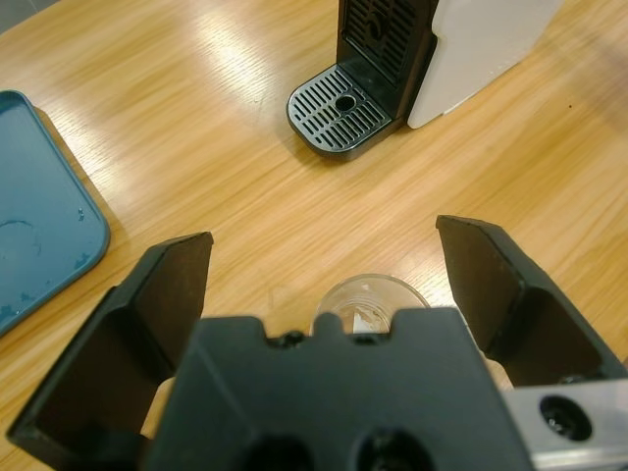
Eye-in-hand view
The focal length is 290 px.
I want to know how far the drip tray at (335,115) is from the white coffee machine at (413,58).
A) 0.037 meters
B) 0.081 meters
B)
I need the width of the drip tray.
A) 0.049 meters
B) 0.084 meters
B)
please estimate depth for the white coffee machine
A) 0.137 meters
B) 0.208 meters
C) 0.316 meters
B)
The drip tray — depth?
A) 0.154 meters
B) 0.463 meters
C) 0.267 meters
C)
